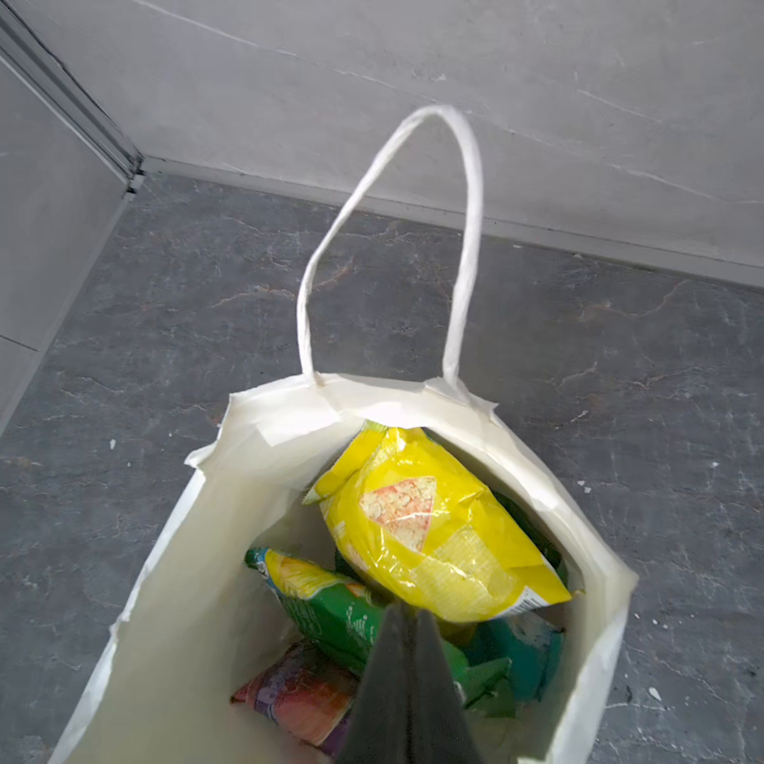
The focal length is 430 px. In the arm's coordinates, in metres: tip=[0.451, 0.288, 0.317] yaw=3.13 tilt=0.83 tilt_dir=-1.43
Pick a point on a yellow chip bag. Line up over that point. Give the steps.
Yellow chip bag: at (422, 529)
Going straight down, the gripper lands at: (450, 583)
Offset right in the image: about -0.013 m
Offset up in the image: about 0.024 m
Image right, in the arm's axes = (cos(yaw), sin(yaw)) = (cos(3.13), sin(3.13)) = (-1.000, 0.012)
Image up, in the arm's axes = (-sin(yaw), cos(yaw)) = (-0.012, -1.000)
Move = offset right * image right + offset up * image up = -0.013 * (-1.000, 0.012) + 0.024 * (-0.012, -1.000) = (0.013, -0.024) m
Target = tip + move = (0.451, 0.288) + (0.013, -0.024) = (0.464, 0.264) m
Length of the move = sqrt(0.013^2 + (-0.024)^2) = 0.027 m
Lined up already (within 0.02 m)? 0.027 >= 0.02, so no
